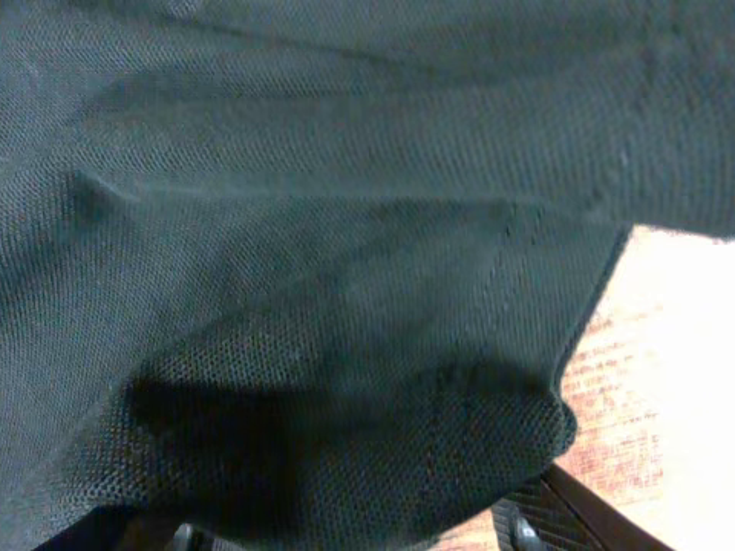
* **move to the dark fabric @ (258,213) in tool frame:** left: 0.02 m / up: 0.04 m / forward: 0.02 m
